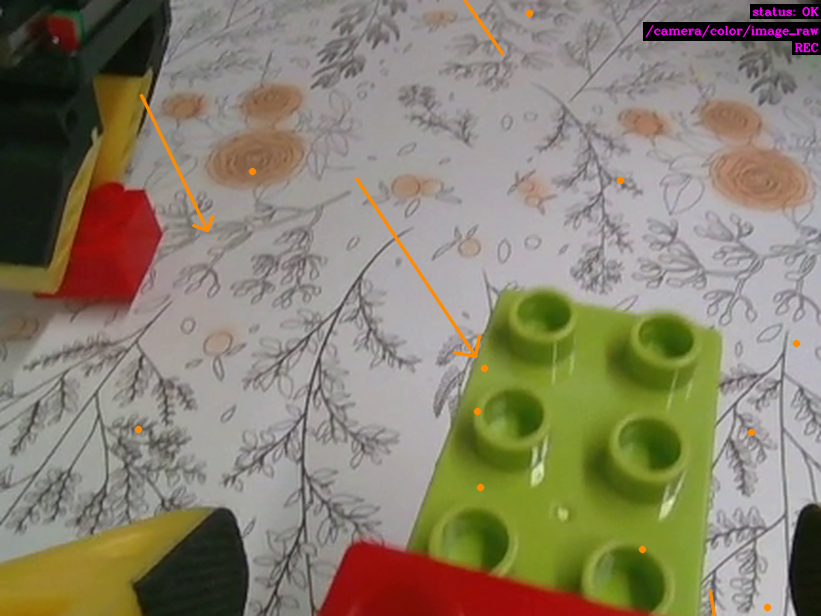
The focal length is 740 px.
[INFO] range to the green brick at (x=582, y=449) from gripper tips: 1.7 cm
